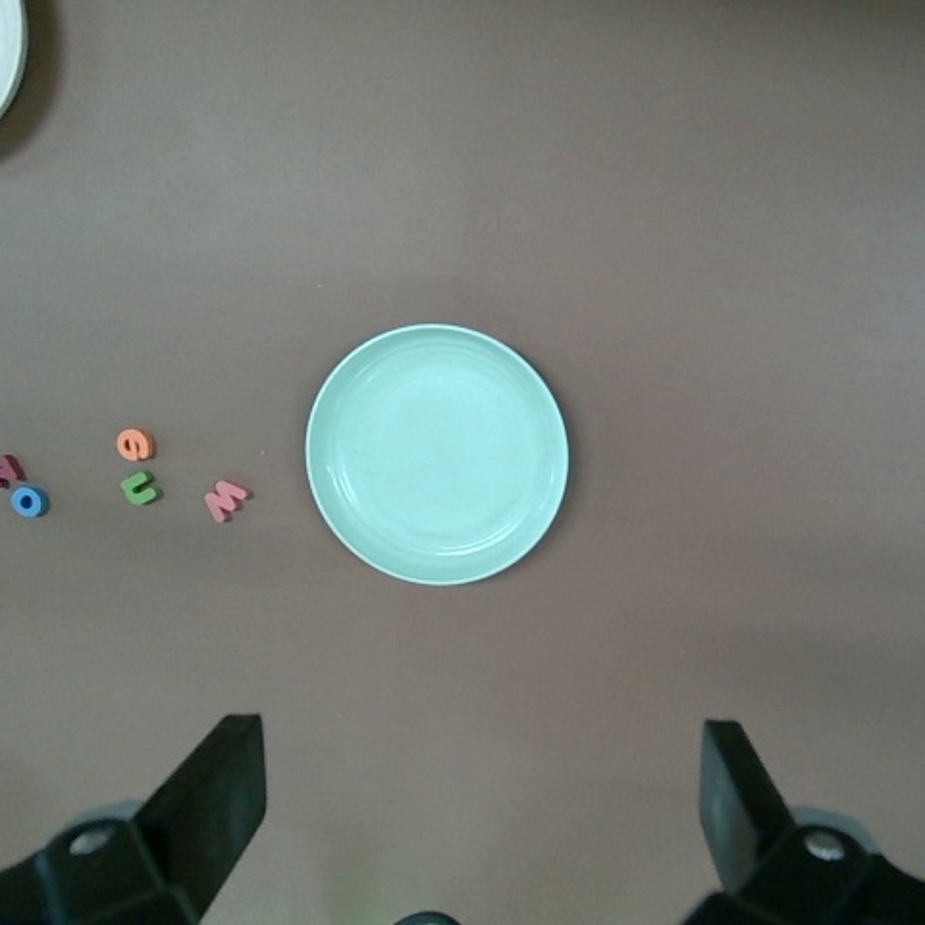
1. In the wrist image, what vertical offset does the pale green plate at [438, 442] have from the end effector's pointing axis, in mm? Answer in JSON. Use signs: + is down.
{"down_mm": -29}
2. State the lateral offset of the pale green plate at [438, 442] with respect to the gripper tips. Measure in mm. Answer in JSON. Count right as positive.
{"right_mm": -63}
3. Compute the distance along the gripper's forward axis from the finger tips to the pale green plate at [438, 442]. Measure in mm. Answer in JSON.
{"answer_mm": 420}
